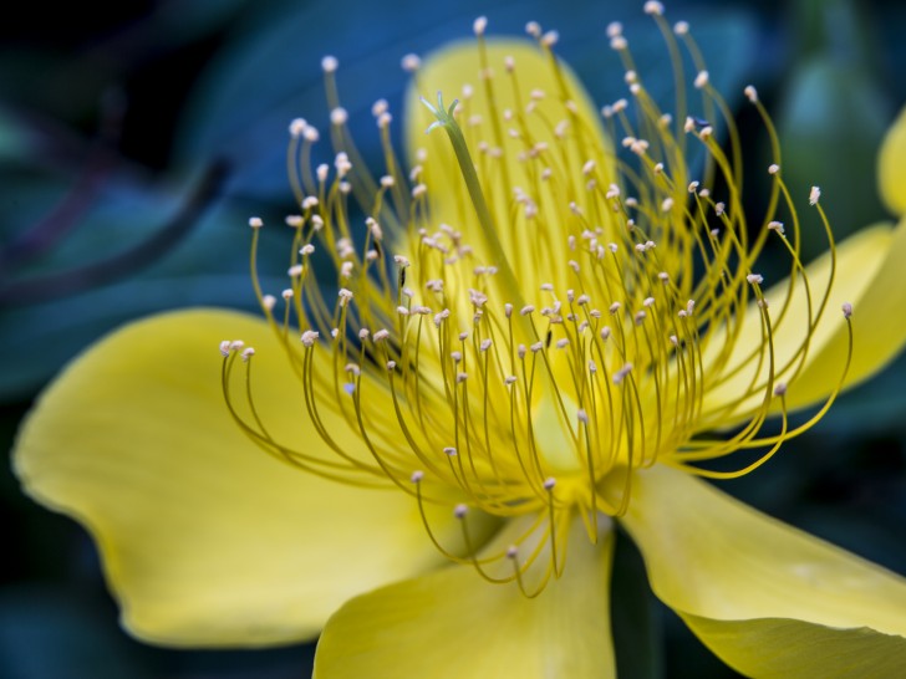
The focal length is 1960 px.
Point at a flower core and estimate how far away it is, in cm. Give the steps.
Pixel: (534, 301)
Endpoints: (225, 376), (828, 226)
Apparent size = √((828 - 225)² + (376 - 226)²) = 621 px
Actual size ≈ 3.9 cm
Distance from the camera = focal length × actual size / apparent size = 1960 × 3.9 / 621 = 12.3 cm
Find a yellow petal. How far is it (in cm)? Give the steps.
Pixel: (208, 490)
Endpoints: (59, 378), (354, 595)
Apparent size = √((354 - 59)² + (595 - 378)²) = 366 px
Actual size ≈ 2.3 cm
Distance from the camera = focal length × actual size / apparent size = 1960 × 2.3 / 366 = 12.3 cm
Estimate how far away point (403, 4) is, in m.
0.159
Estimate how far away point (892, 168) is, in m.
0.126
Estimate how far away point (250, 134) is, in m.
0.158
